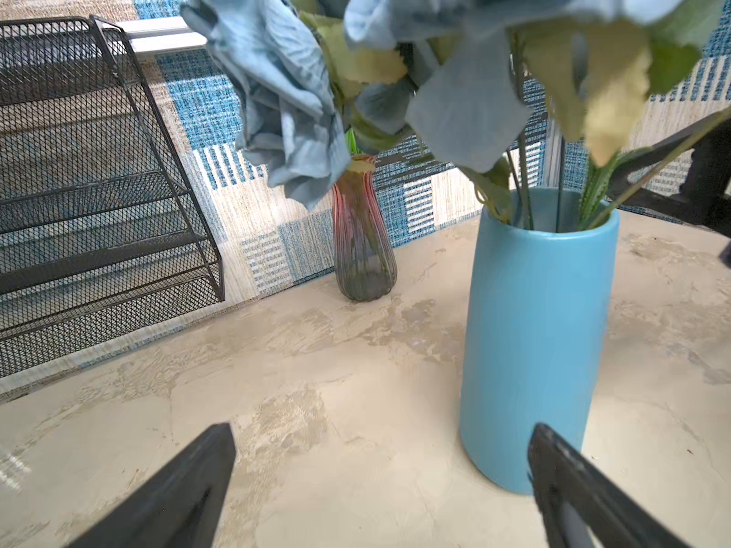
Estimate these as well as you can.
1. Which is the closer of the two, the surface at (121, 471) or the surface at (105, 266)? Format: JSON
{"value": "surface at (121, 471)"}
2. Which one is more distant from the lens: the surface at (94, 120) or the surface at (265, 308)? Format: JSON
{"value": "surface at (265, 308)"}
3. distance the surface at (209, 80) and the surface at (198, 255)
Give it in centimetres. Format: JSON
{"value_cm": 24.4}
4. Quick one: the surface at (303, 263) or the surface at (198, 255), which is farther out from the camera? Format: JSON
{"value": "surface at (303, 263)"}
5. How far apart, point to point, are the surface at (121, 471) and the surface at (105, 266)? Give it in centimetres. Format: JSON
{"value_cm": 28.2}
